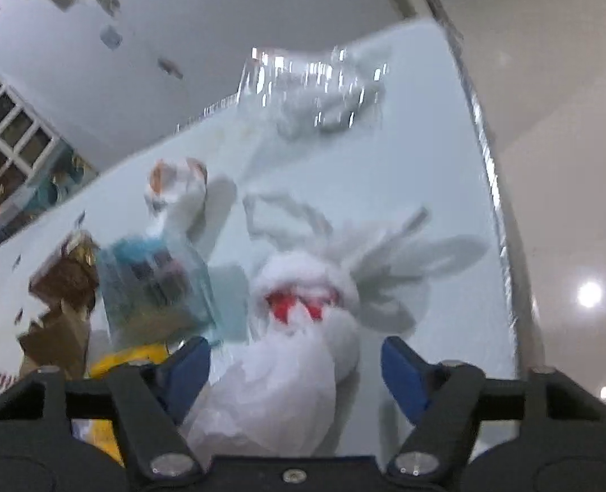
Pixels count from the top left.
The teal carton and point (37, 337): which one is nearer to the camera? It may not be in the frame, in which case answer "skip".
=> teal carton
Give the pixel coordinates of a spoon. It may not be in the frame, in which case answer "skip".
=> skip
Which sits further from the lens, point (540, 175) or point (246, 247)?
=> point (540, 175)
